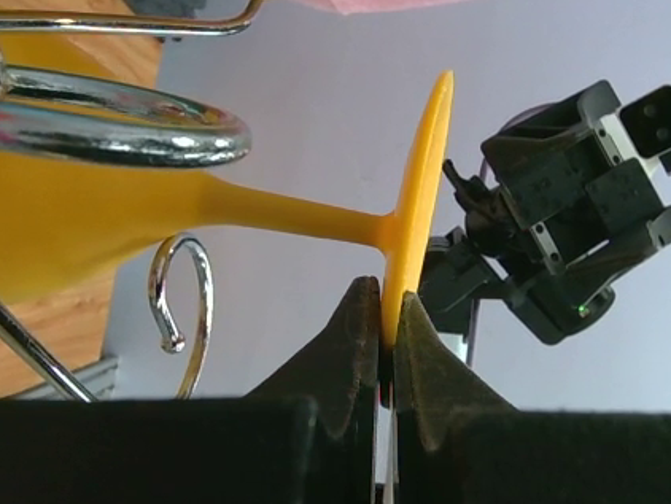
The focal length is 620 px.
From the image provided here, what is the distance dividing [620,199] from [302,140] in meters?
0.55

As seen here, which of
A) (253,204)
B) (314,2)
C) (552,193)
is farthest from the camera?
(552,193)

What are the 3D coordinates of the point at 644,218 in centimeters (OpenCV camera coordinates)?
(19.7, -2.1, 37.9)

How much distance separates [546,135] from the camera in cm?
39.0

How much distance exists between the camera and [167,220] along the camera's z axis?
13.7cm

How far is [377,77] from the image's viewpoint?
84.9 centimetres

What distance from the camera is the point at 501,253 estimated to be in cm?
45.7

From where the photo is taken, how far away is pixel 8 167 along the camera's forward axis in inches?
4.88

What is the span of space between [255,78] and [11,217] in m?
0.78

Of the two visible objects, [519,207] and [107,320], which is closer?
[519,207]

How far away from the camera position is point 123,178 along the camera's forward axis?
13.4 cm

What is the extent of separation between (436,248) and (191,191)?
351 millimetres

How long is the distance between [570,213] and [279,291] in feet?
1.78

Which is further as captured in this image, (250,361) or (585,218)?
(250,361)

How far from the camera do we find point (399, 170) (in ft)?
2.79

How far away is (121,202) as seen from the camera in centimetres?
13.4

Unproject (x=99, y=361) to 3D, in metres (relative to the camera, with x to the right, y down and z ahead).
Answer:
(-0.318, 0.147, 0.873)

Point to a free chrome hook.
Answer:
[202, 299]
